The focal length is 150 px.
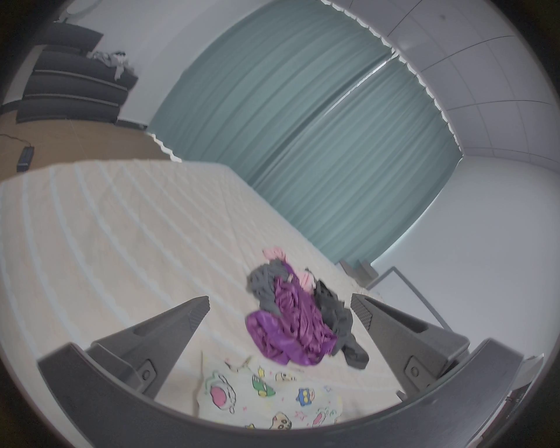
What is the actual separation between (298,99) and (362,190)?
3.806 feet

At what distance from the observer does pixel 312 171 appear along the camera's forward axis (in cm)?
146.3

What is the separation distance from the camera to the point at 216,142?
143.1 cm

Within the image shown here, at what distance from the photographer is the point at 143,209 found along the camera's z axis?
0.29 m

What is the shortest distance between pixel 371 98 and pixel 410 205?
52.53 inches

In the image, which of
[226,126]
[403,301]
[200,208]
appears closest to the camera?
[200,208]

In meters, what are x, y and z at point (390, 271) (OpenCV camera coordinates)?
(1.262, 0.533, 1.450)

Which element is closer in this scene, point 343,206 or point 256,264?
point 256,264

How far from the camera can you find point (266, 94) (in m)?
1.23

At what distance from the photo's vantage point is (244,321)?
293mm

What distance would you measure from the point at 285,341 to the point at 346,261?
1806mm

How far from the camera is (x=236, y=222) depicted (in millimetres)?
604

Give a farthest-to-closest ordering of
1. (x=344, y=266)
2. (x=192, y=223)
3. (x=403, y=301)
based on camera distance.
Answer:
(x=344, y=266) > (x=403, y=301) > (x=192, y=223)

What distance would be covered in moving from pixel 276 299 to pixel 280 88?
177.2cm

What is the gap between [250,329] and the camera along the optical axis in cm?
28.1

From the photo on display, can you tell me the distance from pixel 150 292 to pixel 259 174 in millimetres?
1464

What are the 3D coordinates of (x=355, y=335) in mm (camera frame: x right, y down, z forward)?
(366, 536, 581)

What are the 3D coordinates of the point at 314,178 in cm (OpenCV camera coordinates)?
(35.9, -47.2, 148.8)

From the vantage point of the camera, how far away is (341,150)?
4.499ft

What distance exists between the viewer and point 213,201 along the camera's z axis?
59.0 cm

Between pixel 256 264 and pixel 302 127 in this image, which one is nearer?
pixel 256 264

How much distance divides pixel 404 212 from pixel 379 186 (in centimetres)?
54.8

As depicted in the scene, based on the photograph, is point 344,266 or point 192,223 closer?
point 192,223
